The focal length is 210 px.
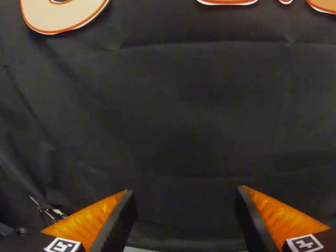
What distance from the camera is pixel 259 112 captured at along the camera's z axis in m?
0.389

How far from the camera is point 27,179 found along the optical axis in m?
0.625

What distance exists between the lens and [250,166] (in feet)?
1.500

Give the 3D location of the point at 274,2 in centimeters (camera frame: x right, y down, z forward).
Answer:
(18.3, -24.6, 26.5)

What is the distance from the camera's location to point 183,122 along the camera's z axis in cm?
42.7

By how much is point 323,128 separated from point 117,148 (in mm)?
493

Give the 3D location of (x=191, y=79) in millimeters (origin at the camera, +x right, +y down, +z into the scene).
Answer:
(43, -99, 375)

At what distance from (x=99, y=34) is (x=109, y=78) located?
0.346 feet

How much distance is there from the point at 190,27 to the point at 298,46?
0.207 metres

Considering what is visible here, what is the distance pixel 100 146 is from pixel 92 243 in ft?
1.435

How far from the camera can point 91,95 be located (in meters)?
0.430

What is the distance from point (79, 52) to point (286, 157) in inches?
21.24

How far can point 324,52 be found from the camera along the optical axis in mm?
295

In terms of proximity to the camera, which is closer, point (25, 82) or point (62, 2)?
point (62, 2)

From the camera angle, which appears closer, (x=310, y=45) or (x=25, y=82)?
(x=310, y=45)

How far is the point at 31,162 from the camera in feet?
1.971

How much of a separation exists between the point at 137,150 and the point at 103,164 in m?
0.125

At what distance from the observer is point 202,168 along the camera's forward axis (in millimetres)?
479

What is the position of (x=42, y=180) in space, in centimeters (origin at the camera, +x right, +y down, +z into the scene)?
(-46.2, 23.9, 63.8)

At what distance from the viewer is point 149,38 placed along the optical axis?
1.137 feet
